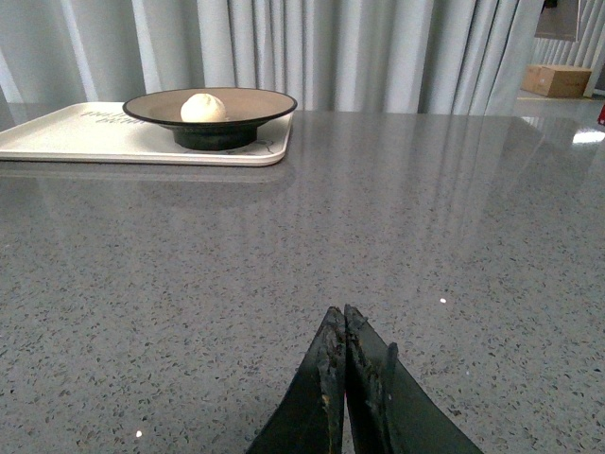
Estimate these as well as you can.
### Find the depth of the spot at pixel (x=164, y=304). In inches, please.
About 9.1 inches.

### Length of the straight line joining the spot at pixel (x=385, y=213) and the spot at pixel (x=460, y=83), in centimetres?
About 47.7 centimetres.

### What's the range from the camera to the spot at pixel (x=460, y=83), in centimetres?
About 68.6 centimetres.

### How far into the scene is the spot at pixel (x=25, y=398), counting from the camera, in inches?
About 6.8 inches.

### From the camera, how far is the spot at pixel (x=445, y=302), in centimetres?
About 23.8 centimetres.

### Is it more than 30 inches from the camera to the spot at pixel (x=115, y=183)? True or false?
False.

